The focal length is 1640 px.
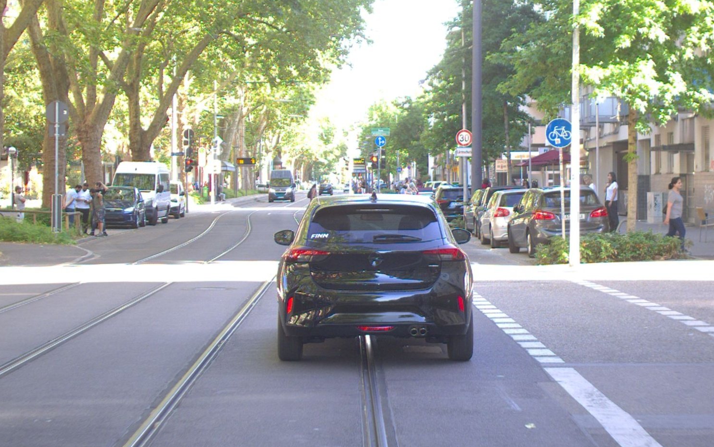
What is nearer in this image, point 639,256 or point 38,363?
point 38,363

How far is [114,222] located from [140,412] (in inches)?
1700

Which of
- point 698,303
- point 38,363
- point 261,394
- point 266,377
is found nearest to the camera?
point 261,394

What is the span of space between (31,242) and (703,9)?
18.8m

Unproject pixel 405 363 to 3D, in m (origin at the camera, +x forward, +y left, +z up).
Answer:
(14.15, -0.42, -1.19)

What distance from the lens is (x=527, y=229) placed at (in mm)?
38834

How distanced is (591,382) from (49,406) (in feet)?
14.1

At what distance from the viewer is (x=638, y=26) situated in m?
31.7

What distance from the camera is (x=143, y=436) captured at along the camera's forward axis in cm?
1007

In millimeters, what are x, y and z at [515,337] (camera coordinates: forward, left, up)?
(16494, -1597, -1138)

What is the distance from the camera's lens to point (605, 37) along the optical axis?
32371mm

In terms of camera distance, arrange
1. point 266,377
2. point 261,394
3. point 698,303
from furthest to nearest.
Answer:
point 698,303 > point 266,377 > point 261,394

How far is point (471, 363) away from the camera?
45.2ft

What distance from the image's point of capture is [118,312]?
2001 cm

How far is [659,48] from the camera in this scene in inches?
1296

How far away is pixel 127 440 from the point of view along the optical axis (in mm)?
9890

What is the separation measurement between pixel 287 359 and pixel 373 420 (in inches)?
141

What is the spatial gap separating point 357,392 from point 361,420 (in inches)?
58.4

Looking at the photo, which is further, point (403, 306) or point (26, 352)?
point (26, 352)

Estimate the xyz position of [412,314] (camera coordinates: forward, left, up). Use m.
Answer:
(13.28, -0.45, -0.73)

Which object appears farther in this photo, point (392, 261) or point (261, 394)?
point (392, 261)

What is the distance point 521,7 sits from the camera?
2196 inches

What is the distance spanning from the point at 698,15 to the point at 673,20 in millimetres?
2340
